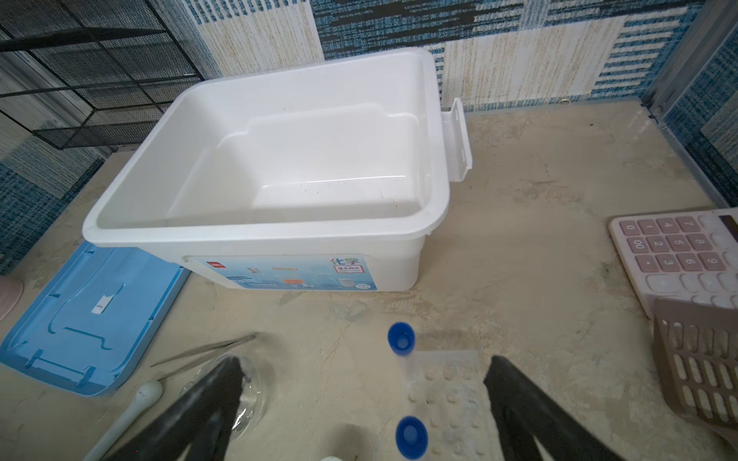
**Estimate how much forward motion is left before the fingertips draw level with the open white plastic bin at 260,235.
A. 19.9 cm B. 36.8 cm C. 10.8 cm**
C

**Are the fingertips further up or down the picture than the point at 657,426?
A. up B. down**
A

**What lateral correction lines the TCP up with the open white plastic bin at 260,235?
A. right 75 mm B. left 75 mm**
B

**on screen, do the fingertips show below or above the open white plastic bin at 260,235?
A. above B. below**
B

